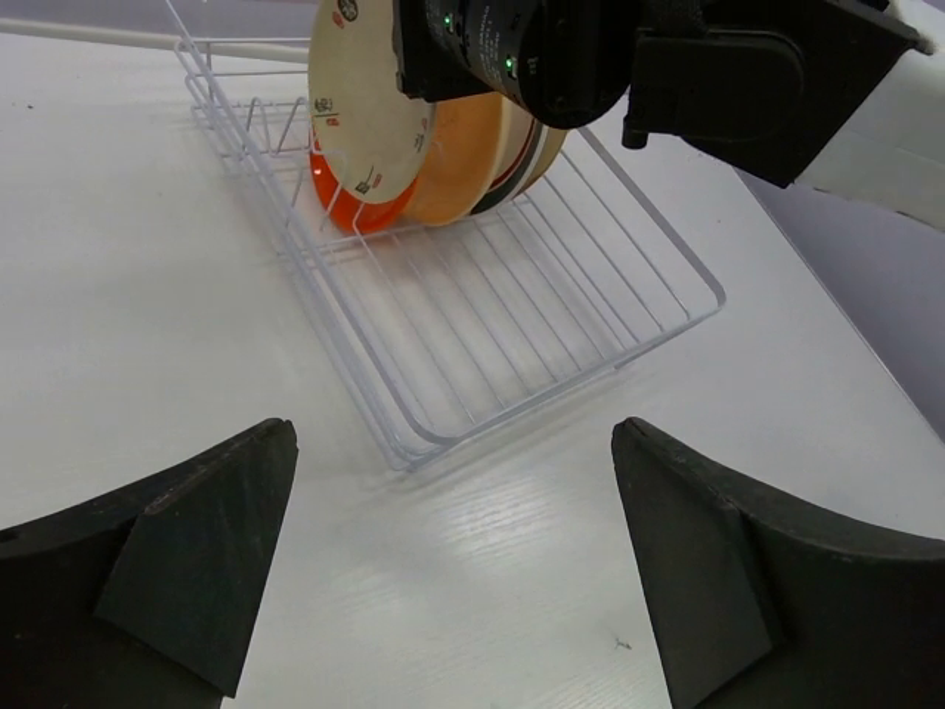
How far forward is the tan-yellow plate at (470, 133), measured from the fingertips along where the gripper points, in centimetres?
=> 32
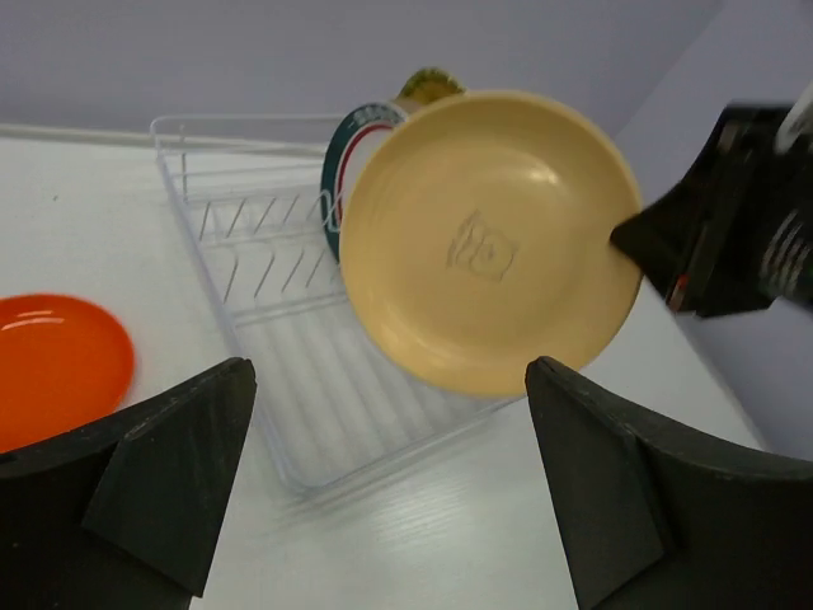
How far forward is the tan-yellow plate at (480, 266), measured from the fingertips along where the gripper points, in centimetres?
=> 16
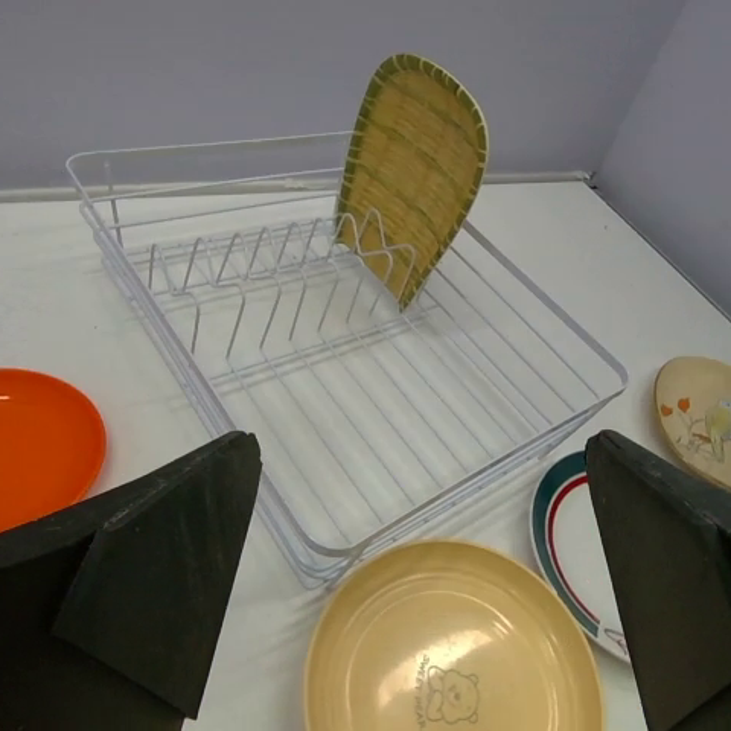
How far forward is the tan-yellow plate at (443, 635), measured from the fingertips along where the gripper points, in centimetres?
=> 4
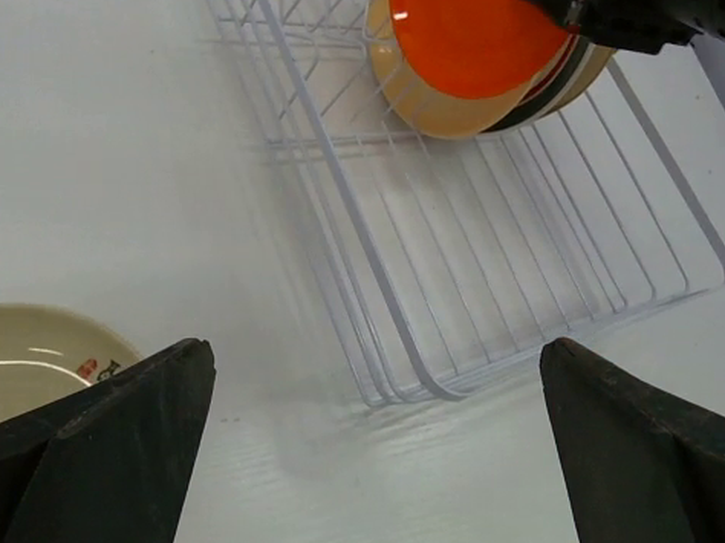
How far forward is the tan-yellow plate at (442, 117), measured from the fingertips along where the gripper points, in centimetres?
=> 28
